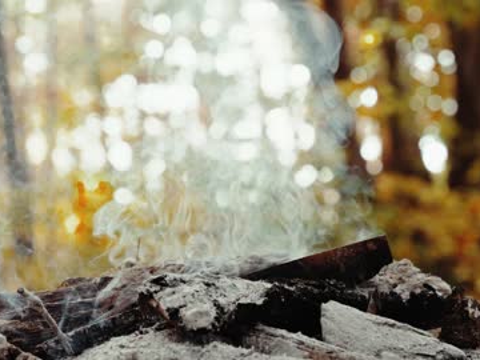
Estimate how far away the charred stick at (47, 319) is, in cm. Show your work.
Edge pixels: (22, 287), (73, 352)
True size ≈ 23.4 cm
Size in pixels = √((73 - 22)² + (352 - 287)²) = 83 px
Focal length ≈ 770 px
Distance from the camera = focal length · true size / size in pixels = 770 · 23.4 / 83 = 217.1 cm
